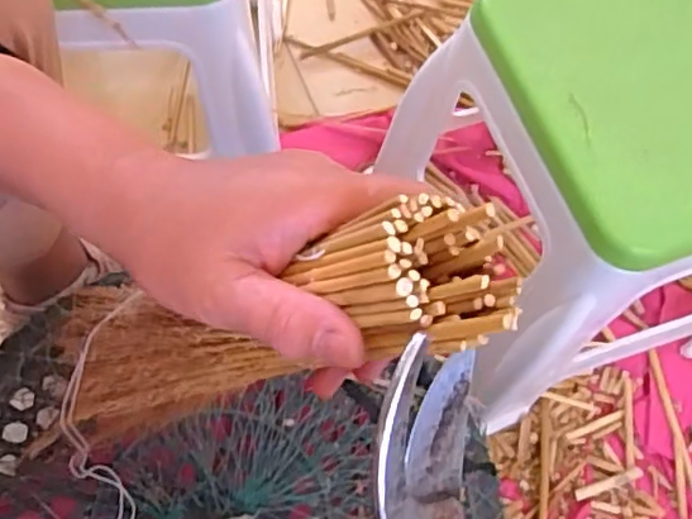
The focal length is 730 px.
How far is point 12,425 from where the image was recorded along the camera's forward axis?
474mm

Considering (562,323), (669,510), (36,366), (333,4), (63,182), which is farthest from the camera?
(333,4)

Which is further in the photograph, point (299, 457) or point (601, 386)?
point (601, 386)

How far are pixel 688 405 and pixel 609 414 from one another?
86 millimetres

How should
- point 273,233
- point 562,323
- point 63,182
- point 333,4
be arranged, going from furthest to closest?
point 333,4 → point 562,323 → point 63,182 → point 273,233

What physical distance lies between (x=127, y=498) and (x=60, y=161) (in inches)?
10.86

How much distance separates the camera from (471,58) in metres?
0.563

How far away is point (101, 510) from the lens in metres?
0.462

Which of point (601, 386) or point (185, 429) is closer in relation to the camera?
point (185, 429)

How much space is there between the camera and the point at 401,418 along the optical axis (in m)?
0.203

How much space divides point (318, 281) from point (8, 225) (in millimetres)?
359

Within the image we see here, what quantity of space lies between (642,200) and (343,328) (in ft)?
1.060

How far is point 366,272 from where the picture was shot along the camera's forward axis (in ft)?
0.698

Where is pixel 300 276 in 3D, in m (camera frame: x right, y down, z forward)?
(-0.015, 0.005, 0.237)

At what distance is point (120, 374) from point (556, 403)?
498 mm

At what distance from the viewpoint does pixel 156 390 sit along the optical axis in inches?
12.88

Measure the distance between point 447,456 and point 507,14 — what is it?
38.9cm

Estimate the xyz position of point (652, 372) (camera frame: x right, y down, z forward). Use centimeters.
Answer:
(31.0, 11.5, 75.3)

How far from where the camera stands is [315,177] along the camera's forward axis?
0.785 ft

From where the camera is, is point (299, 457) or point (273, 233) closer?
point (273, 233)

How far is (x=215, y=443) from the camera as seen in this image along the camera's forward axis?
48.9 centimetres

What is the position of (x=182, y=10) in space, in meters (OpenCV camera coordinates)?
(-0.121, -0.184, 0.541)

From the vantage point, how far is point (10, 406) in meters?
0.477
